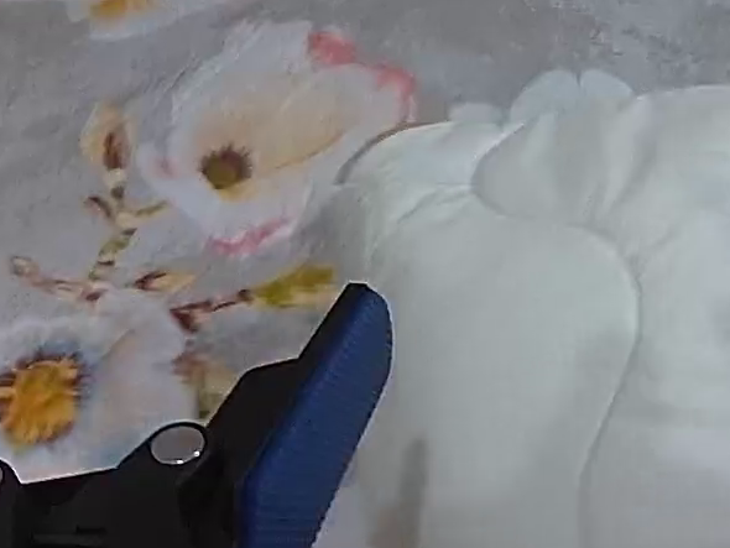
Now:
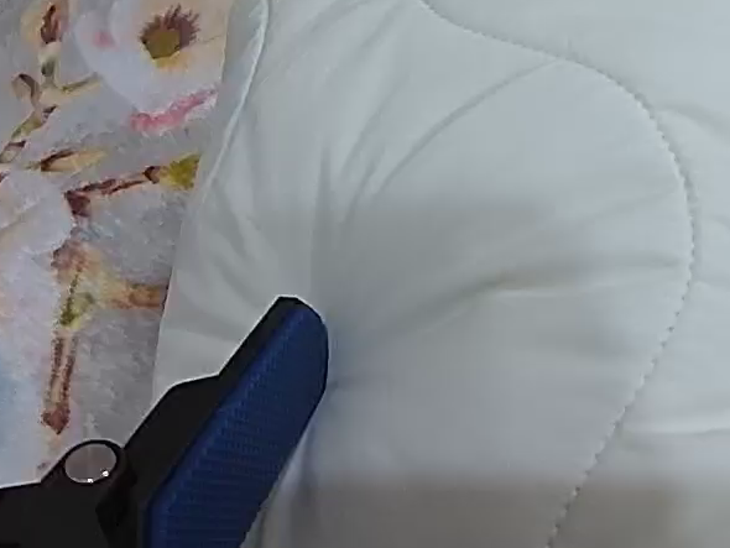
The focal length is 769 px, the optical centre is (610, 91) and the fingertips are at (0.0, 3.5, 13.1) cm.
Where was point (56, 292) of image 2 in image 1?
[186, 394]
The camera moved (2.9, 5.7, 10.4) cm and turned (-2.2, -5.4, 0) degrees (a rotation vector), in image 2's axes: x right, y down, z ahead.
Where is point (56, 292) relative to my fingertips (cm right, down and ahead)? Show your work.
Same point in image 1: (186, 394)
Lens distortion: too large to triangulate
Estimated depth: about 21.2 cm
Right of the camera: about -19.6 cm
Down from the camera: about 7.1 cm
Offset = (right, down, depth) - fingertips = (-19.6, 7.1, 21.2) - (0.0, 3.5, 13.1) = (-19.6, 3.6, 8.1) cm
Is that point where the fingertips would close? no
